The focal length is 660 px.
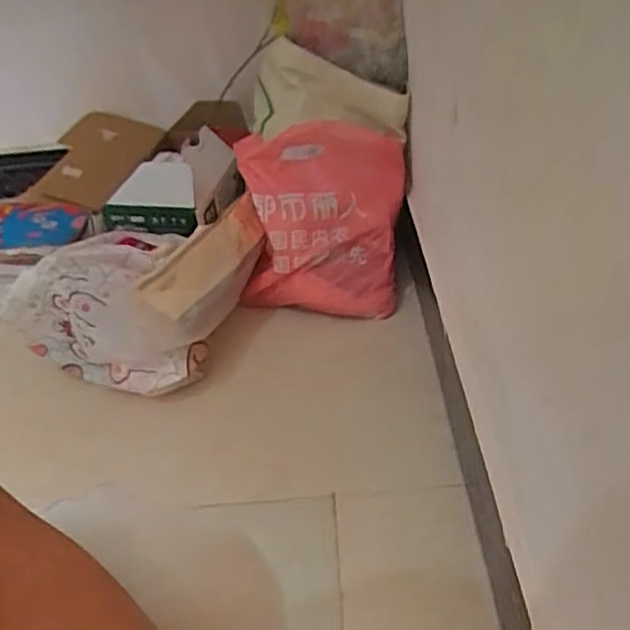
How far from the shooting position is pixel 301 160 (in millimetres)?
1001

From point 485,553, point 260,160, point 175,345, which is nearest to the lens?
point 485,553

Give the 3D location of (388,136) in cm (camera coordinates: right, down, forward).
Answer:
(11.8, -28.7, 106.4)

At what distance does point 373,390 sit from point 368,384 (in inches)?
0.76

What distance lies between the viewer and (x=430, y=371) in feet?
3.155

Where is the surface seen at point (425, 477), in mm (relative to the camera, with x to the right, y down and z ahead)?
(134, 195, 798)

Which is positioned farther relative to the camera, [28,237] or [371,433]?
[28,237]

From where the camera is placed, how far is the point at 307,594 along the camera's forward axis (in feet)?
2.270

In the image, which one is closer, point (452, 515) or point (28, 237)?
point (452, 515)

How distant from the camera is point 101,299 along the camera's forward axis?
86.8 cm

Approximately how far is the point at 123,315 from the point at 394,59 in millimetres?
638

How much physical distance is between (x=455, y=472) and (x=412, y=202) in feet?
1.614

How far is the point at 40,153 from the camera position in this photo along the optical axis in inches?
46.88

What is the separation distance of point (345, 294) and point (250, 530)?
40.4 centimetres

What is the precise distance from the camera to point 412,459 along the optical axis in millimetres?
826

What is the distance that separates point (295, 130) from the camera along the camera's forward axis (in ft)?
3.213

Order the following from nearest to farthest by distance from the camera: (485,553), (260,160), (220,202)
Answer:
(485,553) < (260,160) < (220,202)

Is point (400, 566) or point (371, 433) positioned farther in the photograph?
point (371, 433)

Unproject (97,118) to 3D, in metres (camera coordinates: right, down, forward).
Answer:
(-0.375, -0.337, 1.139)

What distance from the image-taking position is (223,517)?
76.1cm

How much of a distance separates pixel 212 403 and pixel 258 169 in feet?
1.106

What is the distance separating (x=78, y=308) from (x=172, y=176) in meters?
0.242

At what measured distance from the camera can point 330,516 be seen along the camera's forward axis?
0.772 metres
